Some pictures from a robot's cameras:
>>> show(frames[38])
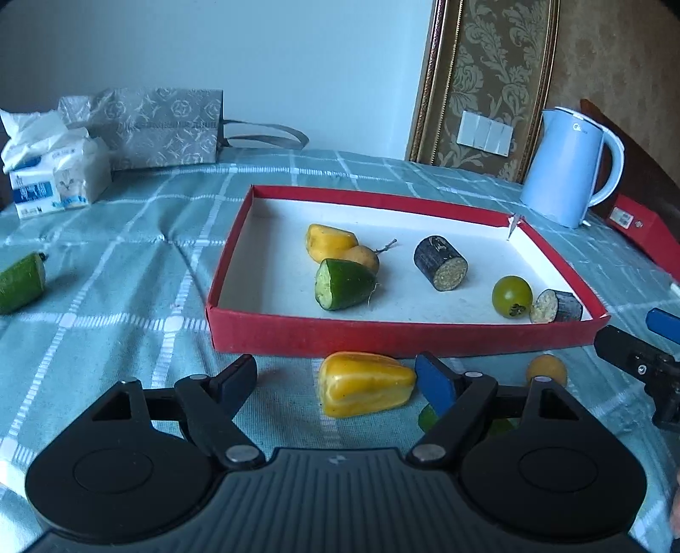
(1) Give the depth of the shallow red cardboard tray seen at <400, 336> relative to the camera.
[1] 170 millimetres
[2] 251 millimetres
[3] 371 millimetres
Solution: 1
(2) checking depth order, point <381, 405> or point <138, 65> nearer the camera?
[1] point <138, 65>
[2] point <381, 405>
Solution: 2
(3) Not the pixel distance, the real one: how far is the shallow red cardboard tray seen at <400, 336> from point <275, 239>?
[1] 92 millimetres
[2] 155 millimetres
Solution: 2
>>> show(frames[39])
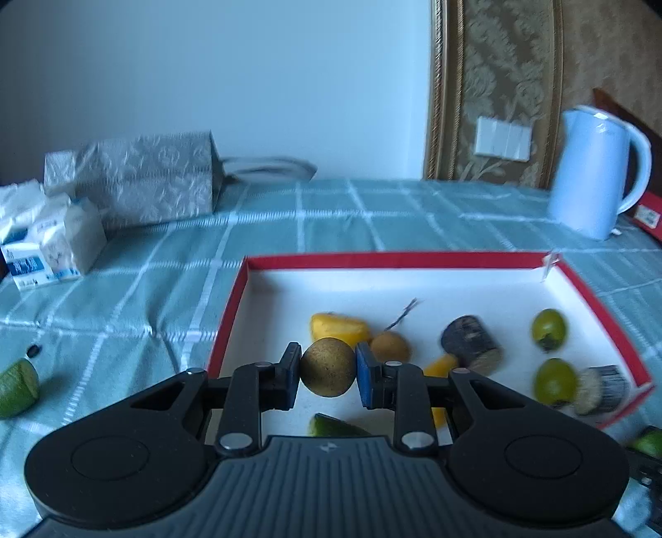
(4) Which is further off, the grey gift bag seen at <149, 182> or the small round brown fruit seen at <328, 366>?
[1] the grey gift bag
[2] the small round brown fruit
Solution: 1
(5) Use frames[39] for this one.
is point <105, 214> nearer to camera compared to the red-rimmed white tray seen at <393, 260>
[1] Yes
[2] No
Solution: 2
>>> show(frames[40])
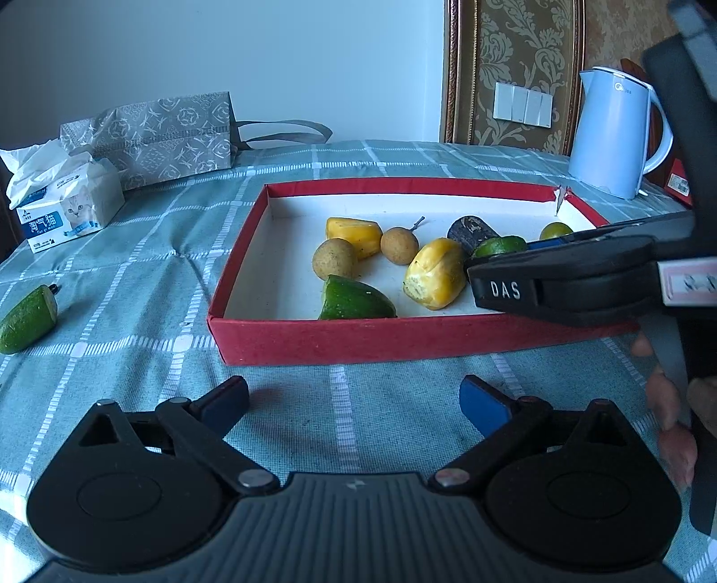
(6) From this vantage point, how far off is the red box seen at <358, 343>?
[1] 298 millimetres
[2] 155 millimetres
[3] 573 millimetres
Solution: 2
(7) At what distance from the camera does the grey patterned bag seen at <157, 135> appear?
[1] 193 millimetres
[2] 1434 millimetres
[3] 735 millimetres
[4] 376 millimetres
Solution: 4
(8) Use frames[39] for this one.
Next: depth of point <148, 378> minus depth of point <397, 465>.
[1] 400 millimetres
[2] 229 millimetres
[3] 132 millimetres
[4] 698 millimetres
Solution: 3
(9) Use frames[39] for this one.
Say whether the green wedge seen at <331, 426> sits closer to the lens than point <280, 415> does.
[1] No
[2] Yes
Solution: 2
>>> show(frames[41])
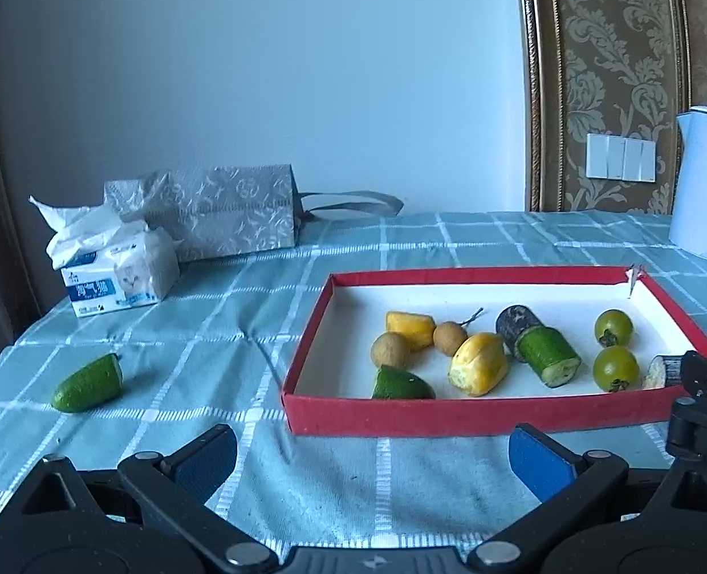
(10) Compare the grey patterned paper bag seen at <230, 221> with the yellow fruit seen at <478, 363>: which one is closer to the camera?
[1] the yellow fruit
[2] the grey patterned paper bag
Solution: 1
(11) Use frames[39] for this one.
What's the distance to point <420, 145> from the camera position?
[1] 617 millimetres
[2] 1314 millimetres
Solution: 1
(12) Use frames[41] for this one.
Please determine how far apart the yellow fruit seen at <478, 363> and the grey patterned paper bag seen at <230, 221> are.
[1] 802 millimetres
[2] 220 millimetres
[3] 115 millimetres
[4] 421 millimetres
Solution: 4
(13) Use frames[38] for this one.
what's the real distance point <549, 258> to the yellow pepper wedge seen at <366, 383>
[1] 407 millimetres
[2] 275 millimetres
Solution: 2
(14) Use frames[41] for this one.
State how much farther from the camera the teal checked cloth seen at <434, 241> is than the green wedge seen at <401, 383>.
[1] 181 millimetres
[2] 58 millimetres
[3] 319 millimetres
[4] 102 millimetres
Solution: 3
